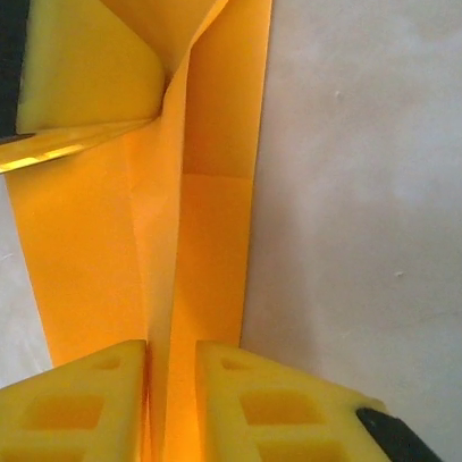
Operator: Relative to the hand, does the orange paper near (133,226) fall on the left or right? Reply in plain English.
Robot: For alignment with the orange paper near (133,226), the direction of travel is left.
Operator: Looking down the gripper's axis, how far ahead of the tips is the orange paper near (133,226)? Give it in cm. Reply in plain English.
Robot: To be level with the orange paper near (133,226), the gripper must still advance 3.3 cm.
